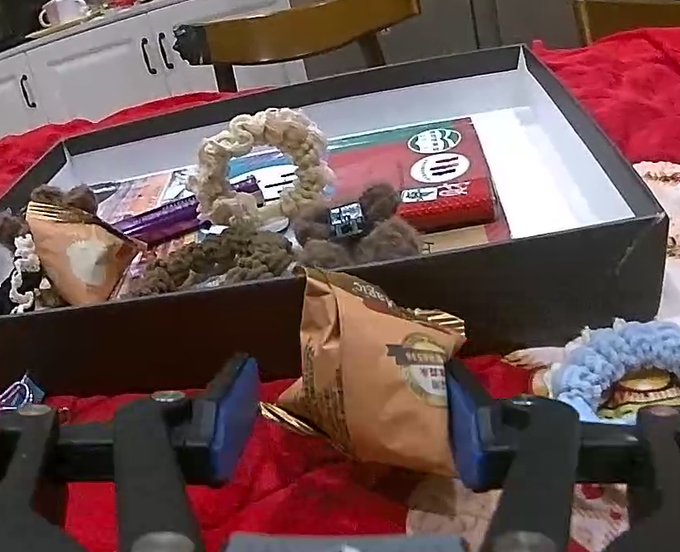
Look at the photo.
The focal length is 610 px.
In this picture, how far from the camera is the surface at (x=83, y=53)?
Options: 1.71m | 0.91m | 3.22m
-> 1.71m
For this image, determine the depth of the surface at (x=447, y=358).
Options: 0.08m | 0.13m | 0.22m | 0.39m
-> 0.13m
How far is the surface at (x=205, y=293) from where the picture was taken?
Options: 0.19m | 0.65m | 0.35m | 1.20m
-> 0.19m
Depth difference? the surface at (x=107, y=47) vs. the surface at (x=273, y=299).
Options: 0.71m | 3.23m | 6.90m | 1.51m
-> 1.51m
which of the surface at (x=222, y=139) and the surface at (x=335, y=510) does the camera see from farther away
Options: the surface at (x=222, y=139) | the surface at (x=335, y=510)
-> the surface at (x=222, y=139)
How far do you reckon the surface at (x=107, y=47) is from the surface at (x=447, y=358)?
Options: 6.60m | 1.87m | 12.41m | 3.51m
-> 1.87m
